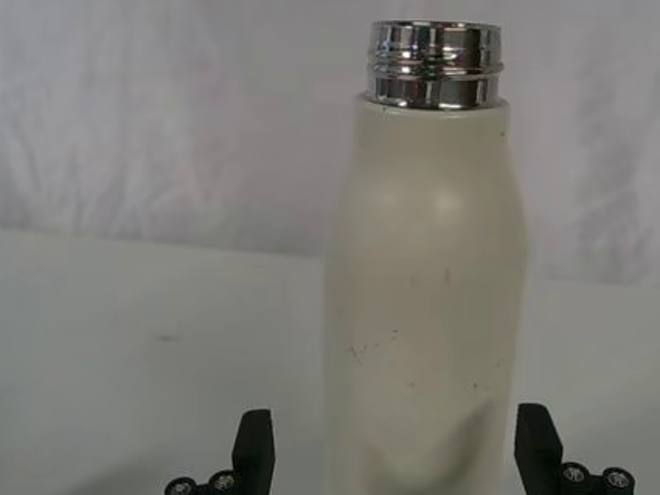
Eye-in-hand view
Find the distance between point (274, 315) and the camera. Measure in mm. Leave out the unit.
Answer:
493
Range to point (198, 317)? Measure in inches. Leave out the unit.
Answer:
19.4
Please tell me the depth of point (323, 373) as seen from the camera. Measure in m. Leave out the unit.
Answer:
0.419
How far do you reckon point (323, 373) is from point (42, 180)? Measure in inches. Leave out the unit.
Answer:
17.8
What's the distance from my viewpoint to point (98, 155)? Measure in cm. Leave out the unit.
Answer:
67.3
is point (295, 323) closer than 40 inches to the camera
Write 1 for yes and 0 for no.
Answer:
1
